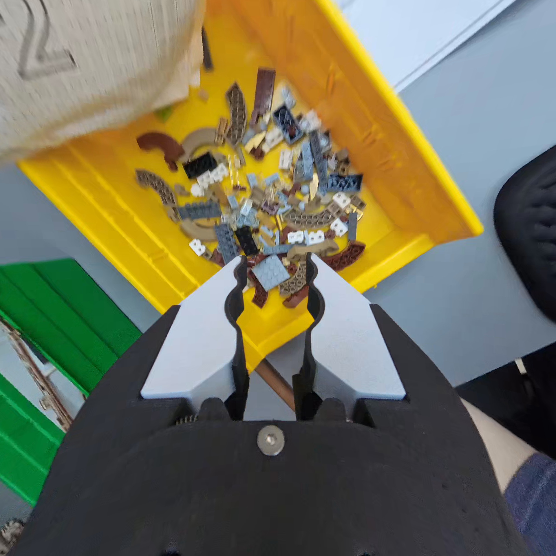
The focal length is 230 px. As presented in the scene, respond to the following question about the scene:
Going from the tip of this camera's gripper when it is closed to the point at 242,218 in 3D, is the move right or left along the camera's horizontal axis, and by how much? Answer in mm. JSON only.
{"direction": "left", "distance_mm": 37}

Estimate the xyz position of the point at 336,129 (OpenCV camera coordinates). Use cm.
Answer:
(5.1, -12.8, 20.2)

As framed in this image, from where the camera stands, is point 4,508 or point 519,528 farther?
point 4,508

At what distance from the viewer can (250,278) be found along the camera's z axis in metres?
0.267

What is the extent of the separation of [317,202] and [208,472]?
0.759 feet

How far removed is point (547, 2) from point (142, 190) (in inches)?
15.09

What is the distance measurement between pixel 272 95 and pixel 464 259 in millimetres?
253

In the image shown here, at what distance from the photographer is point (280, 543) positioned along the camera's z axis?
0.124ft

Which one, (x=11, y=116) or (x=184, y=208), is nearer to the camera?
(x=11, y=116)

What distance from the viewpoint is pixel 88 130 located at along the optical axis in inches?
6.71

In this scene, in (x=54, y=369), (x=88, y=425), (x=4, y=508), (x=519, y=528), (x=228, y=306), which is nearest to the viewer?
(x=88, y=425)

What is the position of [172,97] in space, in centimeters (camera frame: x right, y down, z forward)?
(-9.5, -16.4, 21.2)

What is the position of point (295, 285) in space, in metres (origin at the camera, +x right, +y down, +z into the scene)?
(0.020, 0.009, 0.266)

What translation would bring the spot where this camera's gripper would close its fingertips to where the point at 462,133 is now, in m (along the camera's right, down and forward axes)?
(0.169, -0.117, 0.060)

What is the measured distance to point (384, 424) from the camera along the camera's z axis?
56mm

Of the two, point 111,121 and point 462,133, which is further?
point 462,133

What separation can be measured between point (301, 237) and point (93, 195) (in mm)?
189

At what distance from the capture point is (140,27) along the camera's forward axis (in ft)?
0.466

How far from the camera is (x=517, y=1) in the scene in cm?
18.4

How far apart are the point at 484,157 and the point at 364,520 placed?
0.959 feet

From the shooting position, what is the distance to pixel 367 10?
7.71 inches

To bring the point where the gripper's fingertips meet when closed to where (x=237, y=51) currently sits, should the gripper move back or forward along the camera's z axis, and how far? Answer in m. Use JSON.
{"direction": "forward", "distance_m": 0.061}

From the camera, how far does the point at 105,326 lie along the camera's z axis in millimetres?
272

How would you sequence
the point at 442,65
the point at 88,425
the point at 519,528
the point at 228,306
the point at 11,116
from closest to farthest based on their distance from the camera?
1. the point at 88,425
2. the point at 228,306
3. the point at 11,116
4. the point at 519,528
5. the point at 442,65

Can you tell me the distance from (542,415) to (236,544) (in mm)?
573

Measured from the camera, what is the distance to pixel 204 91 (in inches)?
8.84

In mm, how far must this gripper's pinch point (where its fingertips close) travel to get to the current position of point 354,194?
126
